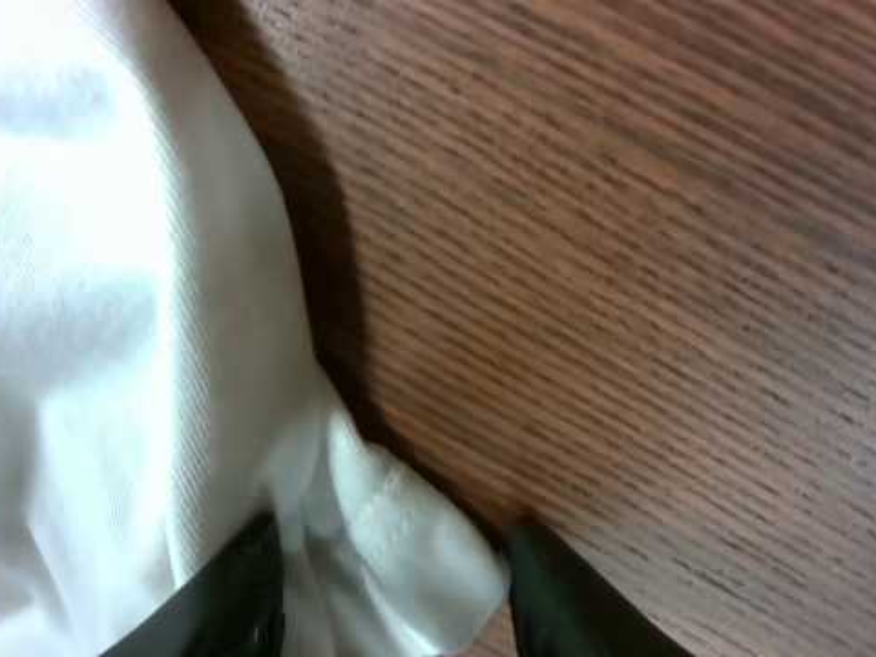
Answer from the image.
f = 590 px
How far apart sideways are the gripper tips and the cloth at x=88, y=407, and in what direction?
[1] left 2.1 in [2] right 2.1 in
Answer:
1
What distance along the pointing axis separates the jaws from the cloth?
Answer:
0.4 in
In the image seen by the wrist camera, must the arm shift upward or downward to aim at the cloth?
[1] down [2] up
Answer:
2
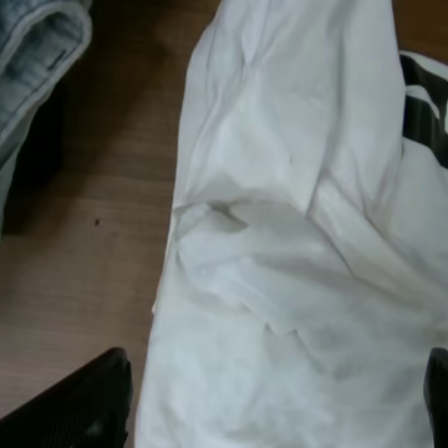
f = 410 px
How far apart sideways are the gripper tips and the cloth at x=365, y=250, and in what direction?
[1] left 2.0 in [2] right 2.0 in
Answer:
2
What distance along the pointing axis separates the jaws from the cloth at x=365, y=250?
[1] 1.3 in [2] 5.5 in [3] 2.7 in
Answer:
2
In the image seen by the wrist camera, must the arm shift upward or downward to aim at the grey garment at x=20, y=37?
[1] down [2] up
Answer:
2
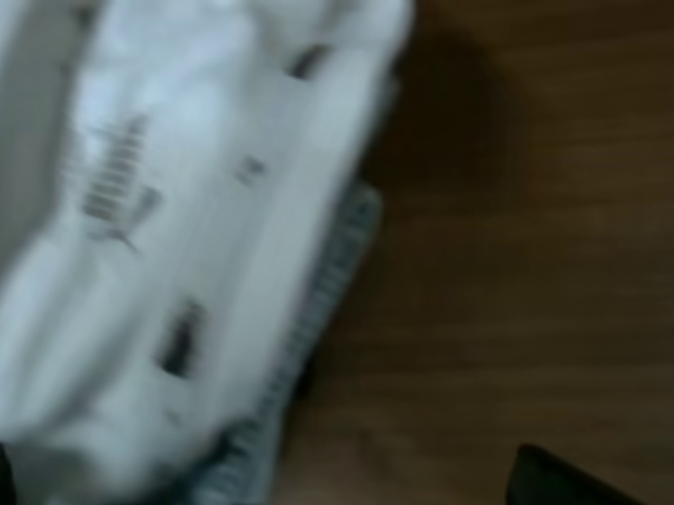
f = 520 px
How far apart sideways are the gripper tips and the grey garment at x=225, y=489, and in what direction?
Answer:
Left 0.4 in
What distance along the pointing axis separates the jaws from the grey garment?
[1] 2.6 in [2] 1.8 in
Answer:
2
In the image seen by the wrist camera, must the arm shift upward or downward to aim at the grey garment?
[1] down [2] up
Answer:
1
